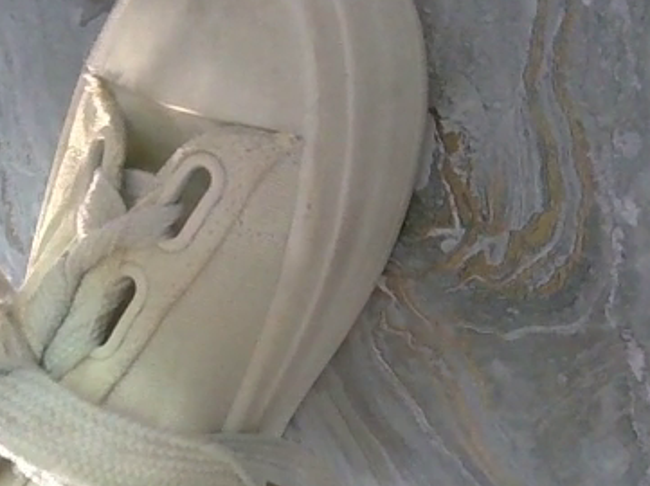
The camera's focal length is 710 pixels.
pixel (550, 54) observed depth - 17.1 centimetres
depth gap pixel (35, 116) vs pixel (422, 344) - 7.7 centimetres
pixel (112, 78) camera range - 17.6 centimetres
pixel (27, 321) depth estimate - 16.3 centimetres
